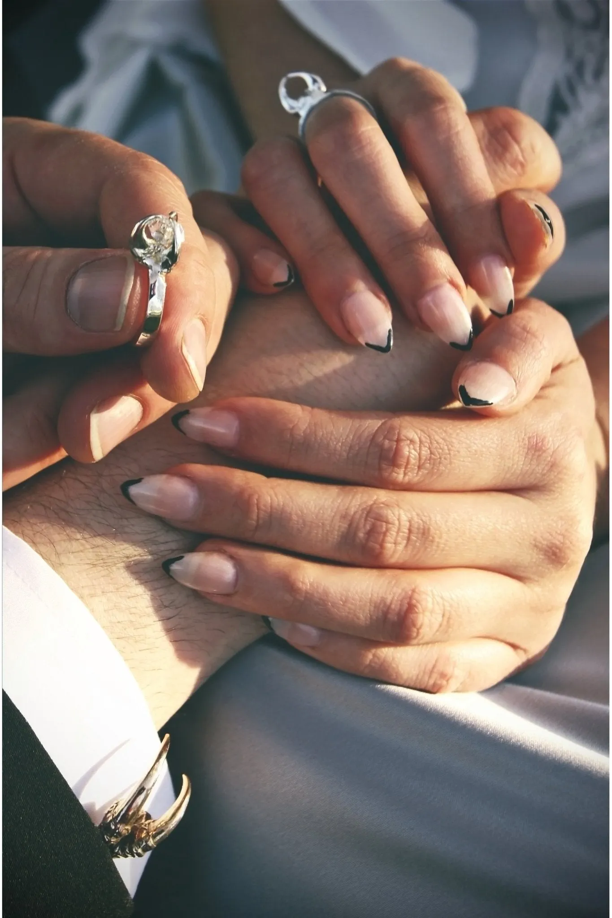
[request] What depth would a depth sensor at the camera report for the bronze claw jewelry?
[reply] It's 0.215 m away.
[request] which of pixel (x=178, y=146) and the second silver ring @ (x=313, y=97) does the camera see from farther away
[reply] The farther one is pixel (x=178, y=146).
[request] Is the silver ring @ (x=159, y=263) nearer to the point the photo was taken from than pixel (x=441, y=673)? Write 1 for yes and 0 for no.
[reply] 1
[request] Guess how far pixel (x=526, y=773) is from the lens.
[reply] Its depth is about 0.228 m.
